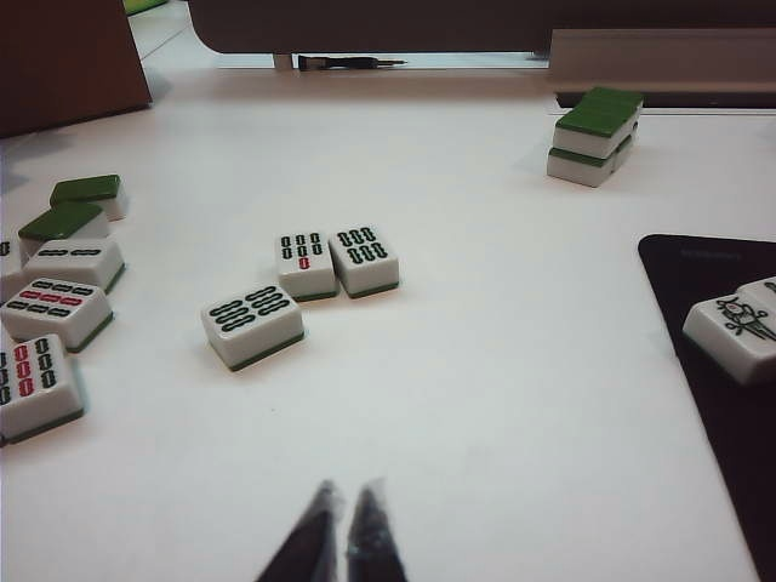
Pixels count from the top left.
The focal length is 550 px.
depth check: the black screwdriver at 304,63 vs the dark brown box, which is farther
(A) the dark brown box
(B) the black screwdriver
B
